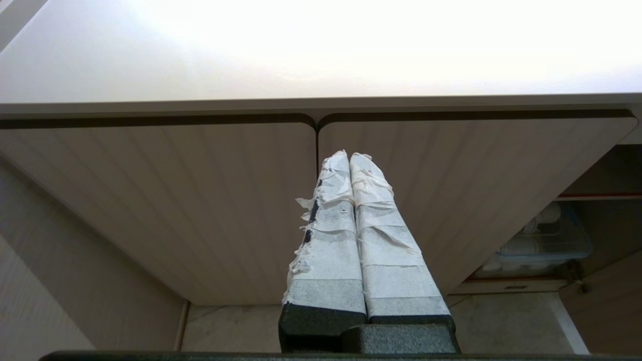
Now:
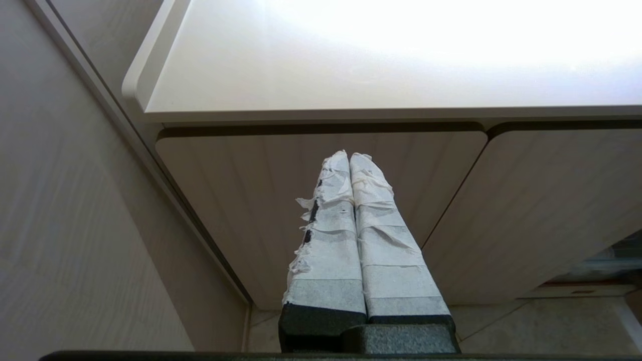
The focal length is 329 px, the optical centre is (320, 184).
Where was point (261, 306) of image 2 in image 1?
[195, 301]
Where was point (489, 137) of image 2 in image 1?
[318, 129]
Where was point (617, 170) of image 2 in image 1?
[469, 163]
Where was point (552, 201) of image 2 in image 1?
[422, 194]
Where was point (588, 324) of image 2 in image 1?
[522, 319]
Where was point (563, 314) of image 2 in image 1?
[499, 310]
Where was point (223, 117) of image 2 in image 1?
[38, 109]
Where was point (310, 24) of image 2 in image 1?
[159, 19]
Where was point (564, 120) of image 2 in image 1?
[389, 111]
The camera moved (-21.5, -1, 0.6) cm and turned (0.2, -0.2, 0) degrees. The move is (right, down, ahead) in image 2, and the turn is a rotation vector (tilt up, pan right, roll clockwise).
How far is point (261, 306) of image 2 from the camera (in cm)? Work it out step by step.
In image 1: (195, 301)
Lens distortion: small
Corrected for the turn = (195, 301) rotated by (-0.2, 0.2, 0) degrees = (196, 302)
Shift in x = 196 - 261 = -65 px
Pixels from centre = 196 - 320 = -124 px
Depth = (focal length * move right - pixels from centre * move ahead) / shift = (329 * (-21.5) - (-124) * 0.6) / (-65) = (-7073.5 - (-74.4)) / (-65) = -6999.1 / (-65) = 107.7 cm
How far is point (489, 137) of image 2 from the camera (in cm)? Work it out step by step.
In image 1: (318, 129)
Lens distortion: small
Corrected for the turn = (318, 129) rotated by (-0.2, 0.2, 0) degrees = (319, 130)
Shift in x = 319 - 489 = -170 px
Pixels from centre = 319 - 320 = -1 px
Depth = (focal length * move right - pixels from centre * move ahead) / shift = (329 * (-21.5) - (-1) * 0.6) / (-170) = (-7073.5 - (-0.6)) / (-170) = -7072.9 / (-170) = 41.6 cm
